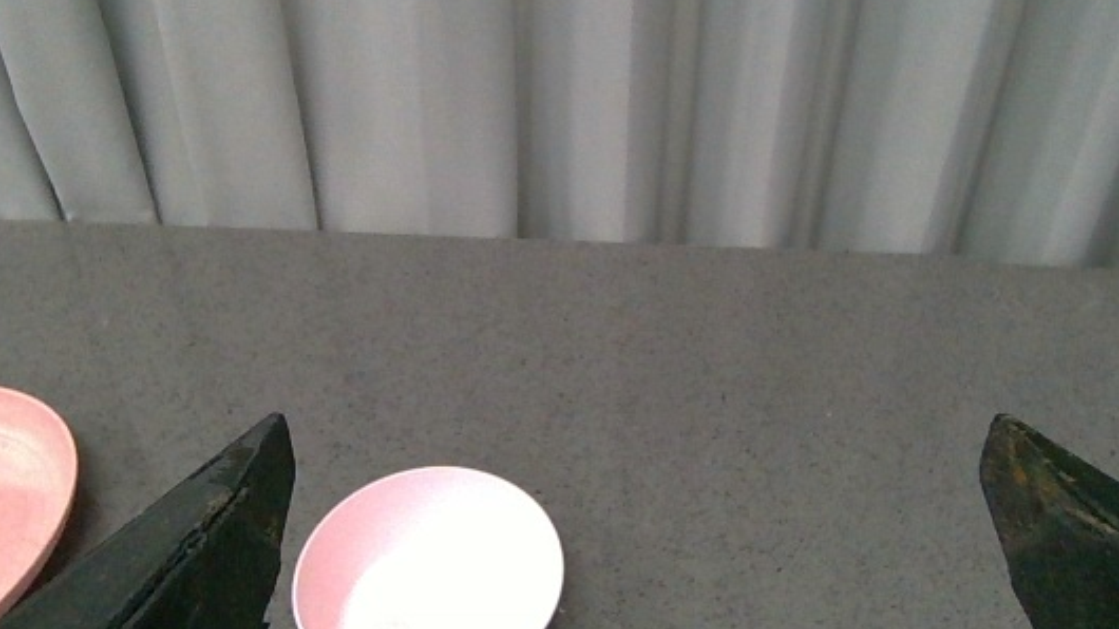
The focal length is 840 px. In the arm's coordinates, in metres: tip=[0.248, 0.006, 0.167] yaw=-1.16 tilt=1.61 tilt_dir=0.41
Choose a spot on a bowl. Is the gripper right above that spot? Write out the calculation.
Bowl: at (429, 592)
Going straight down, the gripper lands: below the image
Offset right in the image: about -0.074 m
Offset up in the image: about 0.212 m
Image right, in the arm's axes = (cos(yaw), sin(yaw)) = (cos(-1.16), sin(-1.16)) = (0.399, -0.917)
Image up, in the arm's axes = (-sin(yaw), cos(yaw)) = (0.917, 0.399)
Move = offset right * image right + offset up * image up = -0.074 * (0.399, -0.917) + 0.212 * (0.917, 0.399) = (0.165, 0.152) m
Goal = tip + move = (0.248, 0.006) + (0.165, 0.152) = (0.413, 0.158) m
Length of the move = sqrt(0.165^2 + 0.152^2) = 0.224 m
Lined up (within 0.02 m)? 0.224 >= 0.02, so no
